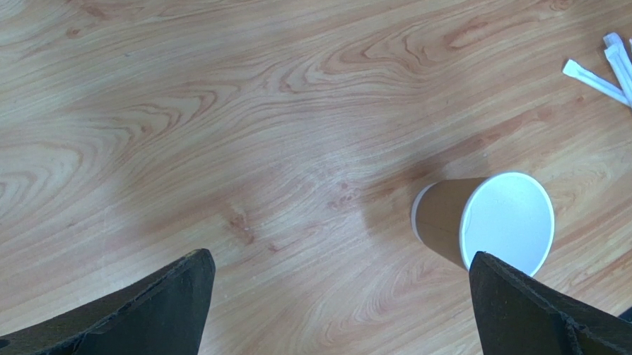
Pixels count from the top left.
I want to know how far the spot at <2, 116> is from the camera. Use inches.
About 12.1 inches
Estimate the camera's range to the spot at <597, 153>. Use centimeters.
About 47.8 centimeters
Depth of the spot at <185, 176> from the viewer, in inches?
About 13.6 inches
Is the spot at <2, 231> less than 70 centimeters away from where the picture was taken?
Yes
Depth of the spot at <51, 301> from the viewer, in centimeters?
About 32.1 centimeters
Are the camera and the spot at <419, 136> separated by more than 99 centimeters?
No
